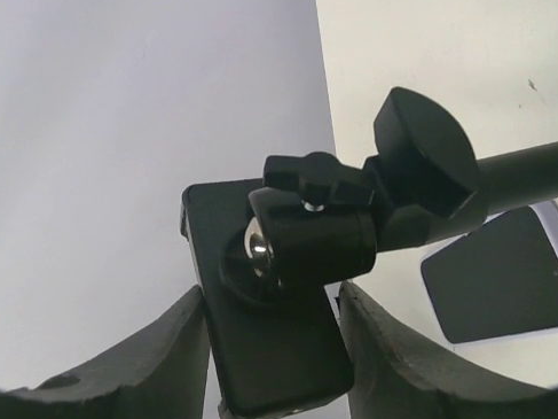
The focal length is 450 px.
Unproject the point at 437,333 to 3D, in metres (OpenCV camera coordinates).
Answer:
(0.142, 0.111, 0.392)

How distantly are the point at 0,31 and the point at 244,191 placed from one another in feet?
1.597

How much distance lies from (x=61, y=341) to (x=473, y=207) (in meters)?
0.587

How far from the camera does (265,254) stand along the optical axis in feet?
0.352

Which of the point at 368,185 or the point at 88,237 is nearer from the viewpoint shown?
the point at 368,185

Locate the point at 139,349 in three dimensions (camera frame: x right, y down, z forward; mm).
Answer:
(-28, 28, 88)

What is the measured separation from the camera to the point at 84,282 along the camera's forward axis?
0.560 m

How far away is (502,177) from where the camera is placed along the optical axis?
0.396 feet

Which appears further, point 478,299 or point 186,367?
point 478,299

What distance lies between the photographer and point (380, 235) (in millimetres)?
110

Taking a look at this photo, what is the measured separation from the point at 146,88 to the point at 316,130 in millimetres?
213

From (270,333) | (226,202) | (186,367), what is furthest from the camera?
(226,202)

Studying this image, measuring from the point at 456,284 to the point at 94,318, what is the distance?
0.453 metres

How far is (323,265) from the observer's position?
0.107 m

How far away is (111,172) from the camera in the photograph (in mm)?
542

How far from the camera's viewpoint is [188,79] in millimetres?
541

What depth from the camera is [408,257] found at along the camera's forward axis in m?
0.416

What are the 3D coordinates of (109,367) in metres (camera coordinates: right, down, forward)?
(-0.030, 0.028, 0.078)

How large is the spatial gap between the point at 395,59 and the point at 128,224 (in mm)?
368

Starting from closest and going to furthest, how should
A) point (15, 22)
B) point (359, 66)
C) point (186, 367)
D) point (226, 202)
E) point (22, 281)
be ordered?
point (186, 367) < point (226, 202) < point (359, 66) < point (15, 22) < point (22, 281)

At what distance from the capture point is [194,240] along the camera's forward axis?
0.444 feet

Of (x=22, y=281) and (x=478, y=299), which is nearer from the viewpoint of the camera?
(x=478, y=299)

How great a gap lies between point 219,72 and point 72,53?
6.46 inches
